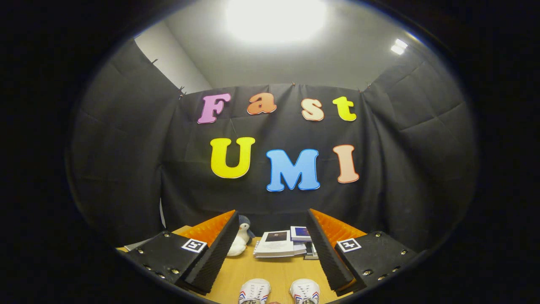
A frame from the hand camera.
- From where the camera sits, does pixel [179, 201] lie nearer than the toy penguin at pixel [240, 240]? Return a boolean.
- false
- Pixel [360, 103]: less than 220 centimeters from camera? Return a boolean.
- true
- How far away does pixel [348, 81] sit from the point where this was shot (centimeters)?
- About 193 centimeters.
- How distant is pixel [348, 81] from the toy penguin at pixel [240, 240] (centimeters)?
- It comes to 295 centimeters.
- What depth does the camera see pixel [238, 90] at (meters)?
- The depth is 1.13 meters.
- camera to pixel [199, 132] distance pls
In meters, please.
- Roughly 1.01 meters.
